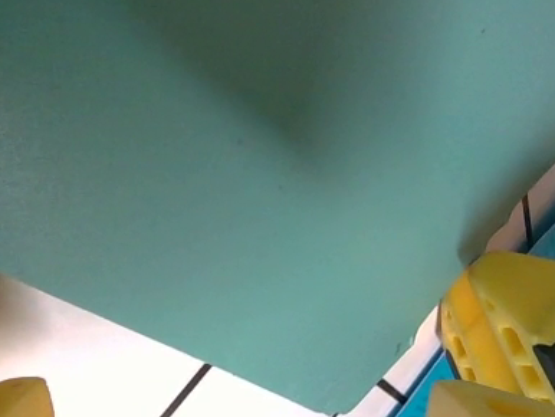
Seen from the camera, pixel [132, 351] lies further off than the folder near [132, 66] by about 3.6 centimeters.
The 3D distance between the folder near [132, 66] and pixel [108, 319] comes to 5.2 centimeters.
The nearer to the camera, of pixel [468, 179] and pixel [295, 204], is pixel [295, 204].
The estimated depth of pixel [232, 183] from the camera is 11.4 centimeters.
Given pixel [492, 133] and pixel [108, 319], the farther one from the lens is pixel [492, 133].
